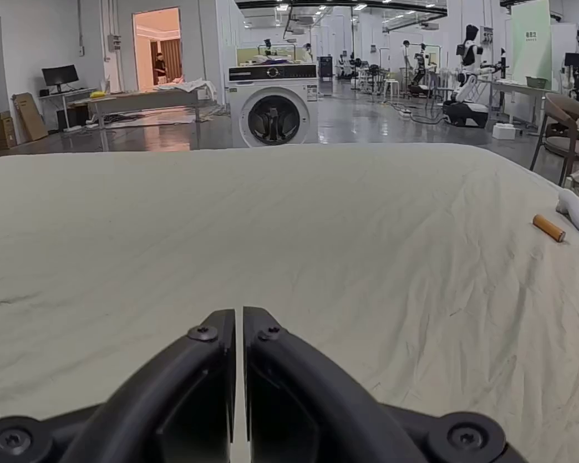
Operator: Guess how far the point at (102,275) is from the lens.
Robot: 375 mm, roughly.
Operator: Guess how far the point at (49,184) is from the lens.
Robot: 680 mm, roughly.
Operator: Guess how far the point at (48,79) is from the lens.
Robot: 3993 mm, roughly.
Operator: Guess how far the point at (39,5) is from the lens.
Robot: 3461 mm, roughly.
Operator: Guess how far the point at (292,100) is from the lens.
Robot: 1909 mm, roughly.
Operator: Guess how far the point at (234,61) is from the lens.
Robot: 6789 mm, roughly.
